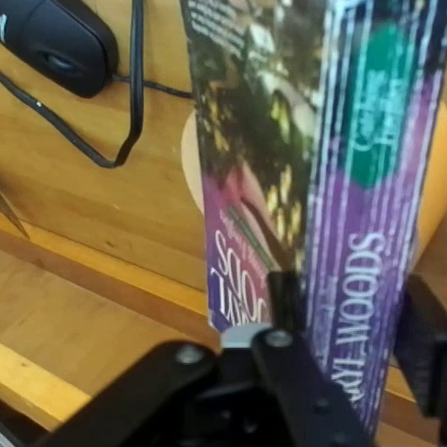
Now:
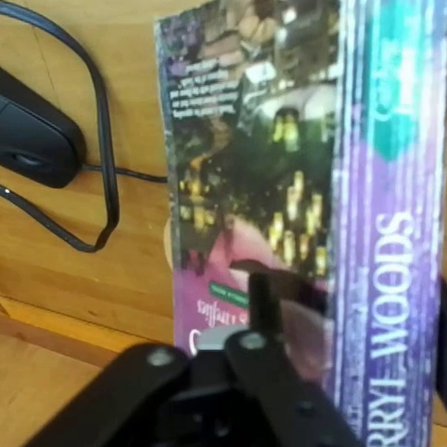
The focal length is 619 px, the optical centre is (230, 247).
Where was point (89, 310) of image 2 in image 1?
[107, 240]
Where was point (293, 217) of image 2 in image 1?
moved
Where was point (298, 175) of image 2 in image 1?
moved
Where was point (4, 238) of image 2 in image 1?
[32, 156]
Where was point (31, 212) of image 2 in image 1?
[59, 126]
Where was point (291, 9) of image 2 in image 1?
moved
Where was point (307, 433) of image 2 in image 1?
on the gripper
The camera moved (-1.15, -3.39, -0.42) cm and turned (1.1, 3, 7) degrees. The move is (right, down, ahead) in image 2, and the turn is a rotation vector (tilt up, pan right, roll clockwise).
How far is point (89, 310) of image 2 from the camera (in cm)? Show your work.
In image 1: (107, 240)
Lens distortion: small
With the camera's turn undone = (107, 240) rotated by (-1.1, -3, -7) degrees = (74, 269)
Parallax in y = 269 - 310 = -41 px
Pixels from centre = 269 - 247 = 22 px
Depth = (focal length × move down - pixels from centre × move ahead) / parallax = (619 × (-3.39) - 22 × (-0.42)) / (-41) = (-2098.41 - (-9.24)) / (-41) = -2089.17 / (-41) = 51.0 cm
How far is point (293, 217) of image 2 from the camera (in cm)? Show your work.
In image 1: it moved, so can't triangulate
Estimated depth ≈ 15.7 cm
